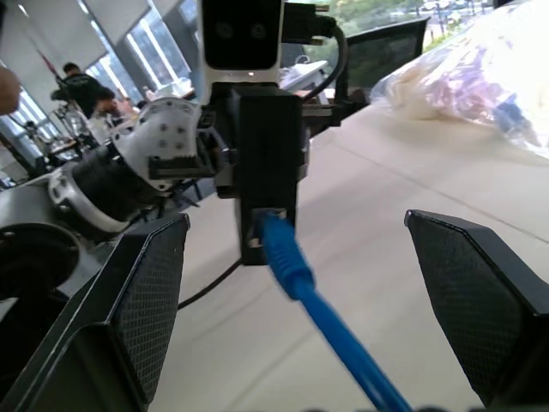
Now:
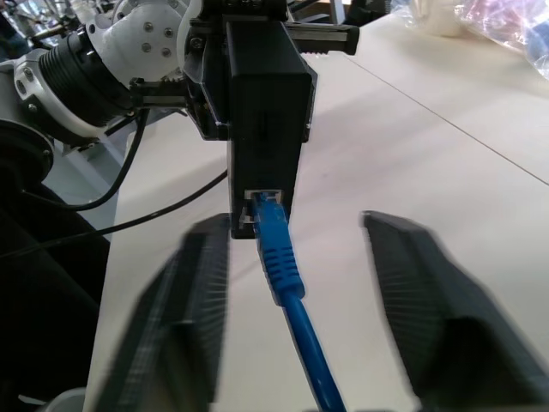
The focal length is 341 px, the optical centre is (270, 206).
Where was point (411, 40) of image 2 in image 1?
[392, 125]
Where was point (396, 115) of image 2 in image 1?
[387, 188]
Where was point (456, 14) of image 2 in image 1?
[428, 101]
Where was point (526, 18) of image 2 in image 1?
[489, 99]
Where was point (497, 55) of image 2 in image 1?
[470, 131]
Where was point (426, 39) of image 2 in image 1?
[405, 122]
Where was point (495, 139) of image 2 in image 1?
[482, 201]
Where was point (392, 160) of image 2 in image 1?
[388, 228]
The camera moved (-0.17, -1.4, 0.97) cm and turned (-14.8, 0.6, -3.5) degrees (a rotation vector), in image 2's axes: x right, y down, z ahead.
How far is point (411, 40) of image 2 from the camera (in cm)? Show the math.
Match in image 1: (392, 125)
Lens distortion: small
Without the rotation = (392, 125) rotated by (14.8, -0.6, 3.5) degrees = (408, 33)
Parallax in y = 33 − 40 = -7 px, too small to triangulate
Depth ≈ 51.5 cm
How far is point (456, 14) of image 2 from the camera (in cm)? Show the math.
Match in image 1: (428, 101)
Lens distortion: small
Without the rotation = (428, 101) rotated by (14.8, -0.6, 3.5) degrees = (452, 6)
Parallax in y = 6 − 14 = -8 px, too small to triangulate
Depth ≈ 45.2 cm
